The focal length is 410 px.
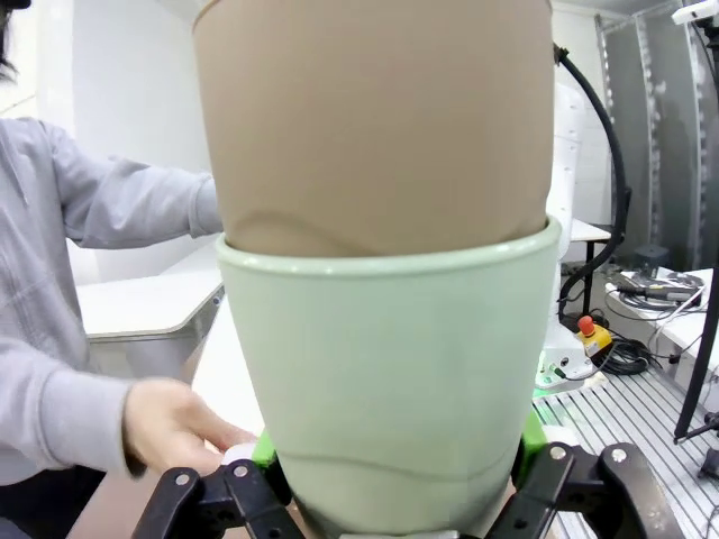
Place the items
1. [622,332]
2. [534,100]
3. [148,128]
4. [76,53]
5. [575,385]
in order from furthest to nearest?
[148,128] > [76,53] > [622,332] > [575,385] > [534,100]

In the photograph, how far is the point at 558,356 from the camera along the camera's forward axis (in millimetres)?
828

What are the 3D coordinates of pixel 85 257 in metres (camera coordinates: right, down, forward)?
(-1.355, -0.101, 1.686)

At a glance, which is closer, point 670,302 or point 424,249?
point 424,249

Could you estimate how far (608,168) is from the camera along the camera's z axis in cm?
348.7

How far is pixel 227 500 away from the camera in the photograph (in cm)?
8.6

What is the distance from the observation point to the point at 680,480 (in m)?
0.48

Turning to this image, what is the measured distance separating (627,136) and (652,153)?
15.21 inches

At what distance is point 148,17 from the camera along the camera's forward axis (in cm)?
209.6

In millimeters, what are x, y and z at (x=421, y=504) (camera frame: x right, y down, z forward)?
(14, 51, 81)

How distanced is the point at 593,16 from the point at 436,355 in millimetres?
4536

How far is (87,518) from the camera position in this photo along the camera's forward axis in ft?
1.28

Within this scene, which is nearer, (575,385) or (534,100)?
(534,100)

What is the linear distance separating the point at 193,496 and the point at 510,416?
0.08 m

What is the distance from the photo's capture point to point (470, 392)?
0.233 feet

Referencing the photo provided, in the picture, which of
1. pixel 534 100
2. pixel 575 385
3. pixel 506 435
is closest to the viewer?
pixel 534 100

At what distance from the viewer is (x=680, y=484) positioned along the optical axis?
1.545 ft

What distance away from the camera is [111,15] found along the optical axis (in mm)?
1669

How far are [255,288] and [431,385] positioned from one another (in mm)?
35

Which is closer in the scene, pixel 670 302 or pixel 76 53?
pixel 670 302

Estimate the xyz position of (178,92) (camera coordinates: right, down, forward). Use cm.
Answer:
(-139.6, -141.3, 266.5)

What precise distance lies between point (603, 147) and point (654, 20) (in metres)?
1.45

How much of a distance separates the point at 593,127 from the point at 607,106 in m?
0.29
